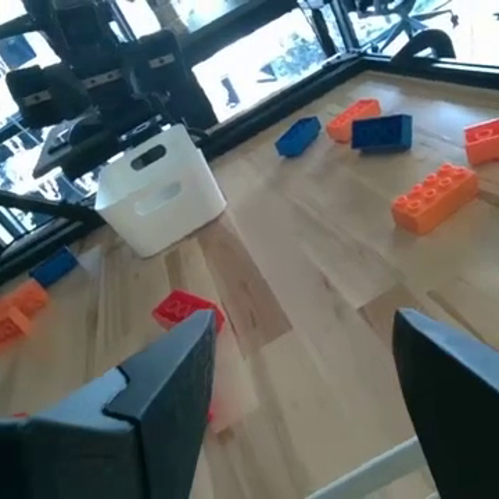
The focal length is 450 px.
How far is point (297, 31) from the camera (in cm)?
334.4
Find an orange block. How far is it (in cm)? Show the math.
Location: (447, 189)
Opposite edges: (399, 225), (472, 172)
Span in pixels = sqrt((472 - 399)^2 + (225 - 172)^2) = 90 px
Physical span ≈ 7.0 cm
Depth = focal length * physical span / span in pixels = 450 * 7.0 / 90 = 35.0 cm
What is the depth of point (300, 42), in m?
3.386
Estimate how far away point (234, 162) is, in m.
0.671
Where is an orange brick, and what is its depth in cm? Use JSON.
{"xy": [487, 147], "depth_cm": 38.1}
